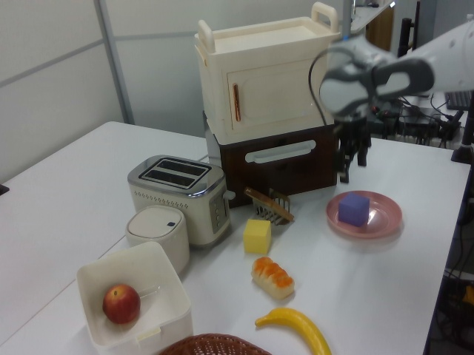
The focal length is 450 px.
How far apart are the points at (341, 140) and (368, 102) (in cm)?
24.1
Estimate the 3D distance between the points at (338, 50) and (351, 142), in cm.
22.6
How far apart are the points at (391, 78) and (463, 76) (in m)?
0.113
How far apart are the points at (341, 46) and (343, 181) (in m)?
0.327
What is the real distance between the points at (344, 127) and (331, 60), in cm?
16.1
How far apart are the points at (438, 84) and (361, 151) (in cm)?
42.7
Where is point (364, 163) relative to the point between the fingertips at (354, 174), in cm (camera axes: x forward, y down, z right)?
1.7, -2.9, 2.9
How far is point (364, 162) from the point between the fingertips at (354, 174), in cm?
4.5
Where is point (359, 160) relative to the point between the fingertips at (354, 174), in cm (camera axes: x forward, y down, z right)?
2.2, -3.6, 1.9
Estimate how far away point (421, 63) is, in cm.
72.5
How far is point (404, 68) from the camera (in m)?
0.748
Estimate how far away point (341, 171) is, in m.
1.068
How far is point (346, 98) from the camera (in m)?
0.863
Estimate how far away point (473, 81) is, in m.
0.698
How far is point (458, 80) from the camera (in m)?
0.711
